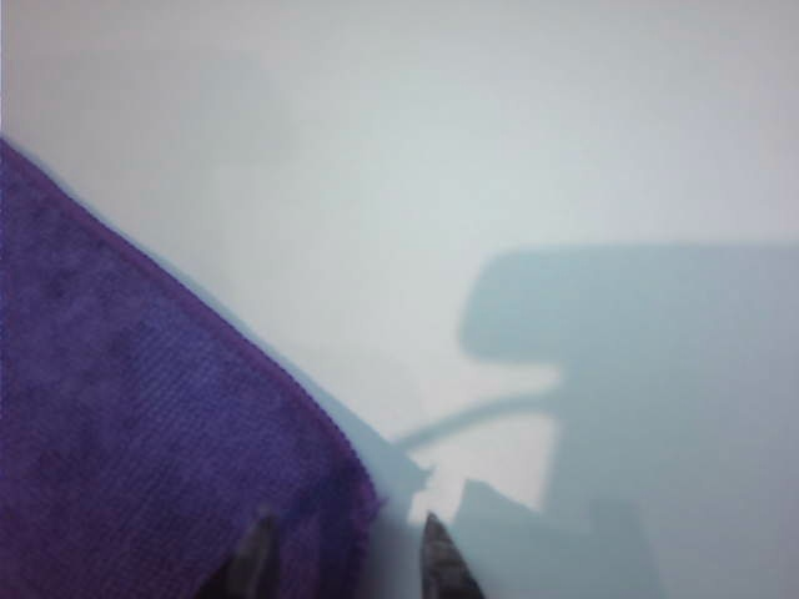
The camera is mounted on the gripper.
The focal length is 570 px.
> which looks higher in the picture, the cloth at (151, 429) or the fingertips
The cloth at (151, 429)
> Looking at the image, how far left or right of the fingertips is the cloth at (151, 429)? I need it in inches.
Left 2.0 inches
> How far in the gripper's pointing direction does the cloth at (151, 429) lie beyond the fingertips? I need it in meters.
Roughly 0.033 meters
